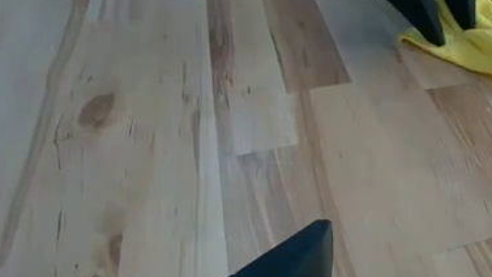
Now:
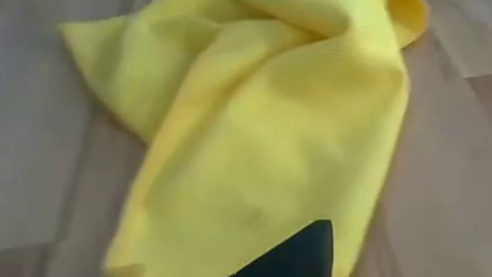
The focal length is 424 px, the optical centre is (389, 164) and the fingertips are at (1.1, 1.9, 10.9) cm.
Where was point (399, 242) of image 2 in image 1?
[358, 251]
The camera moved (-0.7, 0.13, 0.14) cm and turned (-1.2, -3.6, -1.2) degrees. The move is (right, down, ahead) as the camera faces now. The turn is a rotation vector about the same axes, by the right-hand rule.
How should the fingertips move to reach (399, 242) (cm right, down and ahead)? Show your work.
In image 1: (358, 251)
Lens distortion: small
With the camera's turn undone = (358, 251) rotated by (1.2, 3.6, 1.2) degrees = (383, 241)
Parallax in x = 383 - 399 = -16 px
Pixels from centre = 383 - 389 = -6 px
Depth = (focal length * move right - pixels from centre * move ahead) / parallax = (424 * (-0.7) - (-6) * 0.14) / (-16) = (-296.8 - (-0.84)) / (-16) = -295.96 / (-16) = 18.5 cm
Right of the camera = (x - centre x) * depth / focal length = (399 - 389) * 18.5 / 424 = 0.4 cm
Down from the camera = (y - centre y) * depth / focal length = (242 - 164) * 18.5 / 424 = 3.4 cm
From the fingertips = (right, down, depth) - fingertips = (0.4, 3.4, 18.5) - (1.1, 1.9, 10.9) = (-0.7, 1.5, 7.6) cm
If I closed now, would that point be between the fingertips? no
